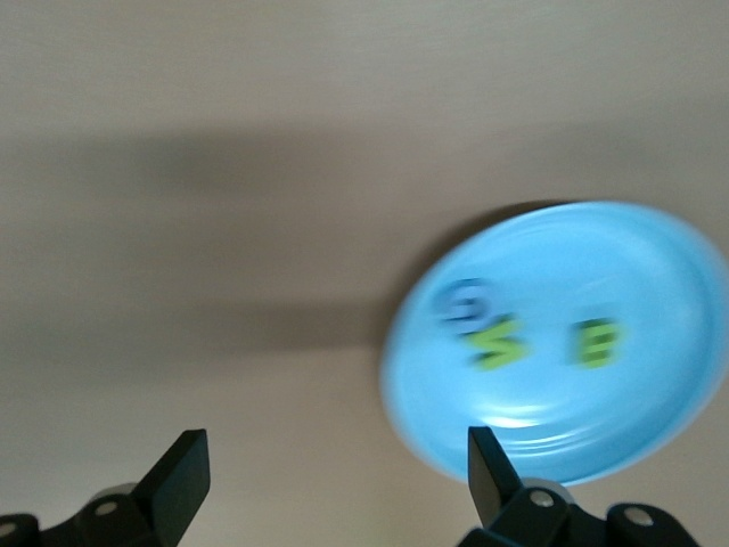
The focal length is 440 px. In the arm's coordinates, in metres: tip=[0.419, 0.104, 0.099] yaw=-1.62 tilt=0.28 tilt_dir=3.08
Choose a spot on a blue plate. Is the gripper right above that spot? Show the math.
Blue plate: at (565, 331)
Spot straight below the gripper: (347, 306)
Offset right in the picture ≈ 0.134 m
Offset up in the picture ≈ -0.019 m
Picture right, in the arm's axes = (cos(yaw), sin(yaw)) = (cos(-1.62), sin(-1.62)) = (-0.049, -0.999)
Picture up, in the arm's axes = (-sin(yaw), cos(yaw)) = (0.999, -0.049)
Move = offset right × picture right + offset up × picture up = 0.134 × (-0.049, -0.999) + (-0.019) × (0.999, -0.049) = (-0.026, -0.133) m
Goal = tip + move = (0.419, 0.104) + (-0.026, -0.133) = (0.393, -0.029) m
Length of the move = √((-0.026)² + (-0.133)²) = 0.136 m
Lined up (within 0.02 m)? 0.136 ≥ 0.02, so no
